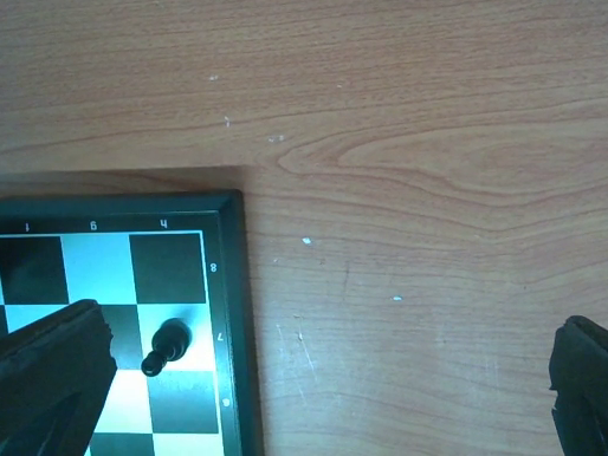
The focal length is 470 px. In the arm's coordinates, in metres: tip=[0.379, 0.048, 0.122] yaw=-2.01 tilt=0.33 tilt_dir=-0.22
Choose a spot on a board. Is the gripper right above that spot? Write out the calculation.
Board: at (156, 258)
Spot straight below the gripper: (355, 216)
Offset right in the image ≈ -0.084 m
Offset up in the image ≈ -0.016 m
Image right, in the arm's axes = (cos(yaw), sin(yaw)) = (cos(-2.01), sin(-2.01)) = (-0.425, -0.905)
Image up, in the arm's axes = (-sin(yaw), cos(yaw)) = (0.905, -0.425)
Move = offset right × image right + offset up × image up = -0.084 × (-0.425, -0.905) + (-0.016) × (0.905, -0.425) = (0.021, 0.083) m
Goal = tip + move = (0.379, 0.048) + (0.021, 0.083) = (0.400, 0.131) m
Length of the move = √(0.021² + 0.083²) = 0.086 m
Lined up (within 0.02 m)? 0.086 ≥ 0.02, so no
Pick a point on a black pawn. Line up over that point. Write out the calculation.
Black pawn: at (172, 340)
Spot straight below the gripper: (355, 216)
Offset right in the image ≈ -0.077 m
Offset up in the image ≈ -0.052 m
Image right, in the arm's axes = (cos(yaw), sin(yaw)) = (cos(-2.01), sin(-2.01)) = (-0.425, -0.905)
Image up, in the arm's axes = (-sin(yaw), cos(yaw)) = (0.905, -0.425)
Move = offset right × image right + offset up × image up = -0.077 × (-0.425, -0.905) + (-0.052) × (0.905, -0.425) = (-0.014, 0.092) m
Goal = tip + move = (0.379, 0.048) + (-0.014, 0.092) = (0.365, 0.140) m
Length of the move = √((-0.014)² + 0.092²) = 0.093 m
Lined up already (within 0.02 m)? 0.093 ≥ 0.02, so no
